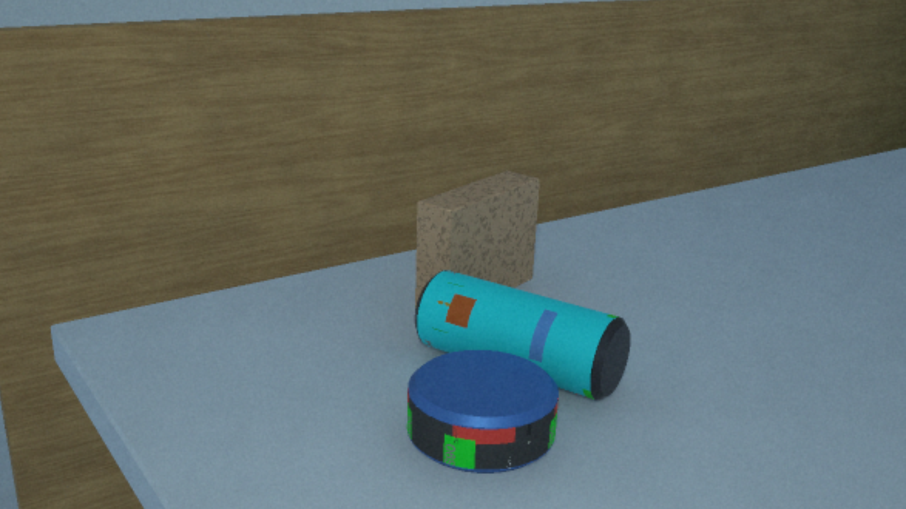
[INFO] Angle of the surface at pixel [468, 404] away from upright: 90 deg
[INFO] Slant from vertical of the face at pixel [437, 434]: 0 deg
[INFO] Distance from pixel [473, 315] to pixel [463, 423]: 11.5 cm
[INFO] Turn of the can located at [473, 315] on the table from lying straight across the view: 32 deg
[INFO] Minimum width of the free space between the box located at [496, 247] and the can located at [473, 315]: 1.2 cm
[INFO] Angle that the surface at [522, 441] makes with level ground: 90 deg
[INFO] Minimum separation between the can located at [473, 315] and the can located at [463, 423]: 1.4 cm
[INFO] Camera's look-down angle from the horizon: 21 deg
